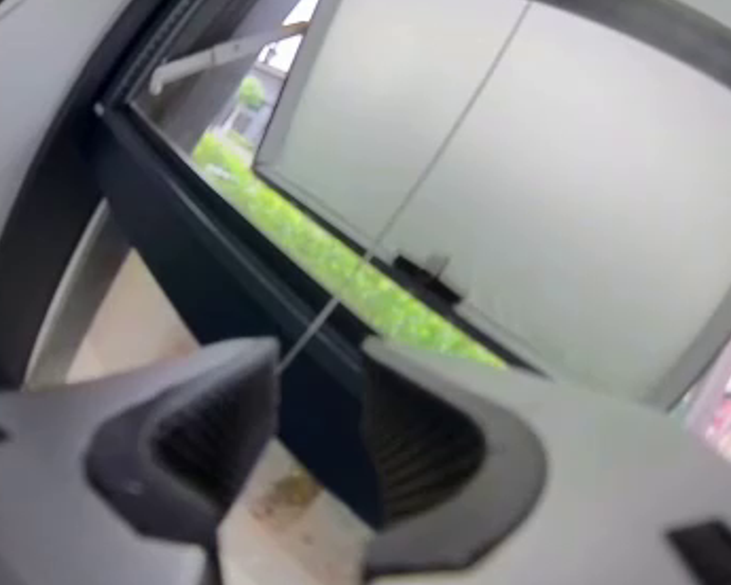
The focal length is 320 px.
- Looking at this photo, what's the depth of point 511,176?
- 41.8 centimeters
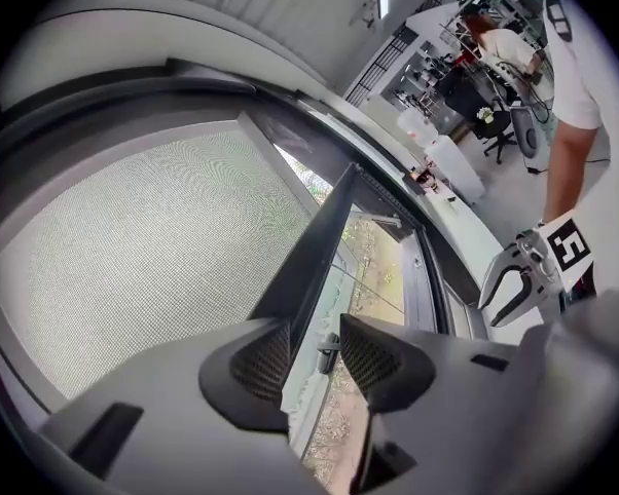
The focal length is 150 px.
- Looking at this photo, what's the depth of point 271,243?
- 41.9 centimeters
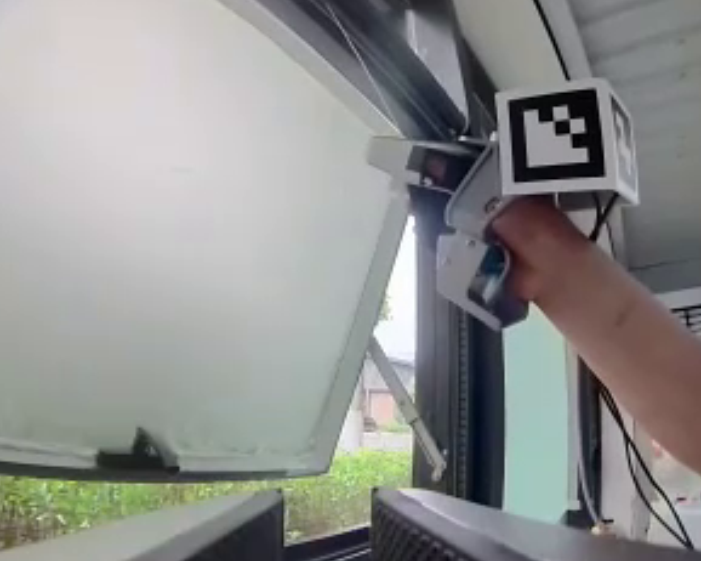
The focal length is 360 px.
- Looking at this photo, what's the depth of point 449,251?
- 25.7 centimeters
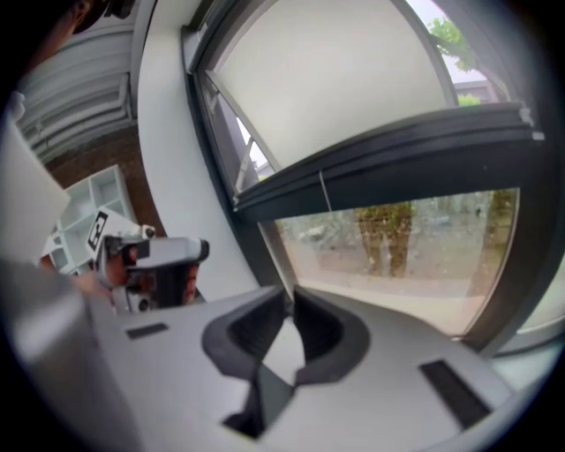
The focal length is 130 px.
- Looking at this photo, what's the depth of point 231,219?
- 54.7 centimeters
